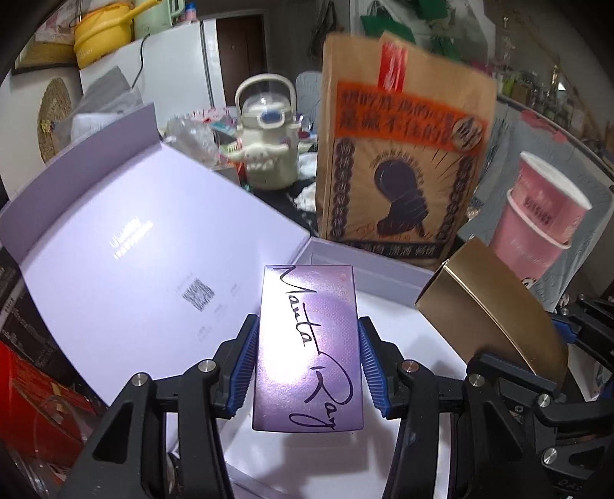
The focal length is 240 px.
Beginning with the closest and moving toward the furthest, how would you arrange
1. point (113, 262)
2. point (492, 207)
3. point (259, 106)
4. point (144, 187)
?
point (113, 262) < point (144, 187) < point (259, 106) < point (492, 207)

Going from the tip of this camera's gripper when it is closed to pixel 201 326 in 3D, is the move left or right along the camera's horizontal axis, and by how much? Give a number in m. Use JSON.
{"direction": "left", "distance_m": 0.072}

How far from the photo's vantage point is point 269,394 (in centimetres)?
9.0

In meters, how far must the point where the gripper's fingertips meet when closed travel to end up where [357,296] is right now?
0.121

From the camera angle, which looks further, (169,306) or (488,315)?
(169,306)

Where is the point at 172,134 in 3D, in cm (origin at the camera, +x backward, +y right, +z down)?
(-25.6, -18.7, -17.4)

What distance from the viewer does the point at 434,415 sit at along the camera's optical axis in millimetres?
50

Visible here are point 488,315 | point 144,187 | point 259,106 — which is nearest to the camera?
point 488,315

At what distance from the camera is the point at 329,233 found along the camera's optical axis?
220 millimetres

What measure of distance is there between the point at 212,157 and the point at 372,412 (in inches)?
13.94

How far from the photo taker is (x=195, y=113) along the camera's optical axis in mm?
574

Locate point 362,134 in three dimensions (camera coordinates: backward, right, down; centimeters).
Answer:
(-15.5, 4.2, -9.4)

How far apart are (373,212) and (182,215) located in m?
0.170

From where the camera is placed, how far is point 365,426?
0.152 m

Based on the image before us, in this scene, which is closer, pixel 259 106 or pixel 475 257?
pixel 475 257

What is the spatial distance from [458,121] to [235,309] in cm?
22.6

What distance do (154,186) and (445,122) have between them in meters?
0.261

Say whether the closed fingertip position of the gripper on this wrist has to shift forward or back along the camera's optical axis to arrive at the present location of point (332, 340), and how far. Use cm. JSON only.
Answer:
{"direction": "back", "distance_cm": 2.6}

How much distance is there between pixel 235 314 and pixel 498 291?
0.163 m

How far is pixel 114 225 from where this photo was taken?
151 mm

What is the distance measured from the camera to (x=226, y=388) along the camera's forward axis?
0.068 m

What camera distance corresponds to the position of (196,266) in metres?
0.165

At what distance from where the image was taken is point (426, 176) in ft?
0.575

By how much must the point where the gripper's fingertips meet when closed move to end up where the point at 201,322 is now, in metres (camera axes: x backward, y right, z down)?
(-0.017, -0.072, 0.008)

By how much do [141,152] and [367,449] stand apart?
363mm

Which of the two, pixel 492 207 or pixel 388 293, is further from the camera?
pixel 492 207

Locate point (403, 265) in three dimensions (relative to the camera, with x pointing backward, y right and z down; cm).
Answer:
(-19.7, 8.7, 0.5)
